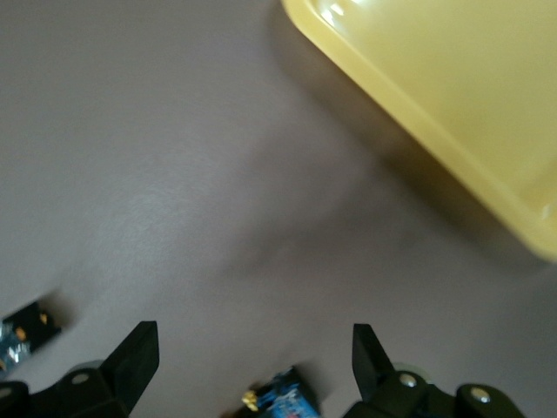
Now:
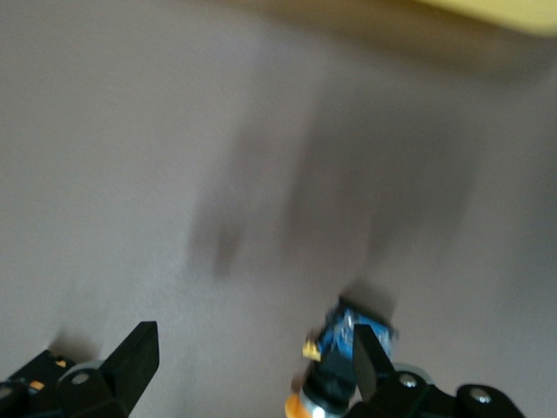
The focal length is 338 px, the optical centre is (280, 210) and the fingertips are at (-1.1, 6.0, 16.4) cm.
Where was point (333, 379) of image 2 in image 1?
out of view
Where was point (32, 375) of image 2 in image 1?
[18, 322]
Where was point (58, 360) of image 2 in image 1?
[42, 313]
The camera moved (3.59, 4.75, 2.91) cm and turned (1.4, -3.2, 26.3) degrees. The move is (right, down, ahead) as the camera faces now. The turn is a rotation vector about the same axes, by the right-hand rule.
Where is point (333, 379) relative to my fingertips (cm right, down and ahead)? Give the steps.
In image 1: out of view, so can't triangulate
Estimated depth ≈ 18.6 cm
Right of the camera = (x - centre x) × depth / focal length = (333 - 280) × 18.6 / 338 = 2.9 cm
Down from the camera = (y - centre y) × depth / focal length = (379 - 210) × 18.6 / 338 = 9.3 cm
From the fingertips = (right, down, depth) - fingertips = (2.9, 9.3, 18.6) - (-1.1, 6.0, 16.4) = (4.0, 3.3, 2.2) cm
Between the fingers? no
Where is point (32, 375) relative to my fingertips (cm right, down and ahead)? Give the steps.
In image 1: (18, 322)
Lens distortion: small
With the camera's turn undone = (18, 322) rotated by (-1.4, 3.2, -26.3) degrees = (119, 425)
Disparity in x = 119 - 32 = 87 px
Pixels from centre = 119 - 280 = -161 px
Depth = (focal length × move right - pixels from centre × move ahead) / disparity = (338 × 3.59 - (-161) × 2.91) / 87 = (1213.42 - (-468.51)) / 87 = 1681.93 / 87 = 19.3 cm
Right of the camera ≈ -14.3 cm
Down from the camera ≈ 9.6 cm
From the fingertips = (right, down, depth) - fingertips = (-14.3, 9.6, 19.3) - (-1.1, 6.0, 16.4) = (-13.2, 3.6, 2.9) cm
Between the fingers? no
